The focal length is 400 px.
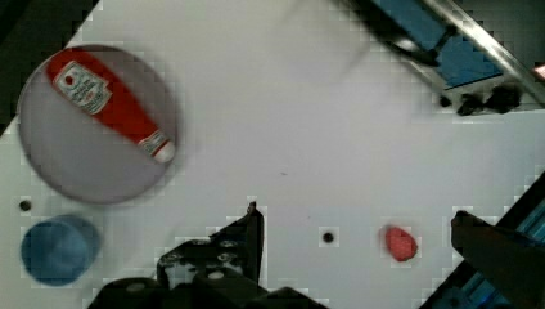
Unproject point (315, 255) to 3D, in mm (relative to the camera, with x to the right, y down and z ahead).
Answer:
(58, 164, 618)

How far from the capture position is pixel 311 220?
2.028 feet

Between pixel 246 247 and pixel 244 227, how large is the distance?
0.016m

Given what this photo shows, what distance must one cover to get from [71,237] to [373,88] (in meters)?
0.510

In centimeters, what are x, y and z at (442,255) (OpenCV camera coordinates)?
(25.8, 16.5, 62.5)

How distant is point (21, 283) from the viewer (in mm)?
588

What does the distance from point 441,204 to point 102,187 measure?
0.518 m

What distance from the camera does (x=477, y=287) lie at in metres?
0.611

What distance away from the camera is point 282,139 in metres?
0.623

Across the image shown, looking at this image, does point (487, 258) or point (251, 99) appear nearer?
point (487, 258)

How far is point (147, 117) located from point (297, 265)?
1.033 ft

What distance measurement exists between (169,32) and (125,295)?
0.567 meters

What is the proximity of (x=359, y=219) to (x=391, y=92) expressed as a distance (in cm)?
21.1

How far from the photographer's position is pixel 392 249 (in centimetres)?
61.3

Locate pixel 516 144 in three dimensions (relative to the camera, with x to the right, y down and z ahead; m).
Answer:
(0.383, -0.009, 0.641)

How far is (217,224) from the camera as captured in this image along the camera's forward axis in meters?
0.608

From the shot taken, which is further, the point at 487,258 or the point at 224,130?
the point at 224,130

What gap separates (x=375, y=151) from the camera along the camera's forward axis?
63.3 centimetres

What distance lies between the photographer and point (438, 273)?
619mm

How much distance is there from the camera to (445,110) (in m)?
0.634
